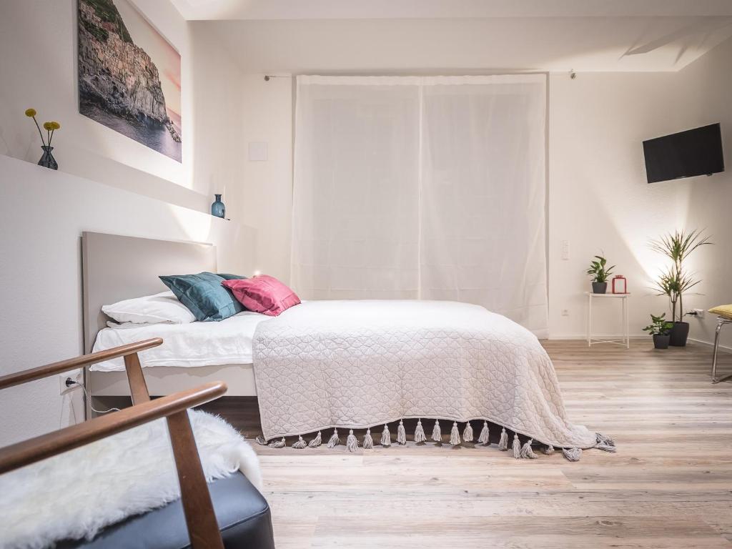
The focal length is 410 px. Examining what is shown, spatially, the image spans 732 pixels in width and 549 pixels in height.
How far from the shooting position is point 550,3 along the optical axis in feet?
10.1

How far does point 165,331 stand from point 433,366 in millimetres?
1341

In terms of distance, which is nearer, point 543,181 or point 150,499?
point 150,499

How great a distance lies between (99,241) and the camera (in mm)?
2012

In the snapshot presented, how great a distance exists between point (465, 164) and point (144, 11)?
10.7 feet

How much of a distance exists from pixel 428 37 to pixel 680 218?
3470mm

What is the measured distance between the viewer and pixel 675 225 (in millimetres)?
4656

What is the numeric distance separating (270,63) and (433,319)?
3.68 m

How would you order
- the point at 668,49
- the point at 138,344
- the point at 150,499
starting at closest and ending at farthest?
the point at 150,499 → the point at 138,344 → the point at 668,49

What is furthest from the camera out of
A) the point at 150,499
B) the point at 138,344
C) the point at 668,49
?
the point at 668,49

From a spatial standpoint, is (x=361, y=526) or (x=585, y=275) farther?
(x=585, y=275)

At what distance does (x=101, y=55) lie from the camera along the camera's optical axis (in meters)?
2.25

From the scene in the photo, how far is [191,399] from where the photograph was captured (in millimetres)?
780

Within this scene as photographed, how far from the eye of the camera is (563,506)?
4.99 feet

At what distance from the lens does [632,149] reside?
184 inches

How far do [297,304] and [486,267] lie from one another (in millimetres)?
2514

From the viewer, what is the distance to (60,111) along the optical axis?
1.98m

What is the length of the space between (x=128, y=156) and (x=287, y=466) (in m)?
2.05

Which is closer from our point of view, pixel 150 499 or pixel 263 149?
pixel 150 499

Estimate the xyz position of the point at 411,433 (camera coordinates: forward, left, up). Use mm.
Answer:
(2186, -244, -854)

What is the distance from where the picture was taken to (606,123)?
467 centimetres

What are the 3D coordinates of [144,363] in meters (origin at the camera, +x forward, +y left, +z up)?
(1.96, 1.07, -0.43)

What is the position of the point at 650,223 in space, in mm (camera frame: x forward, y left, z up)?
(4664, -3263, 585)
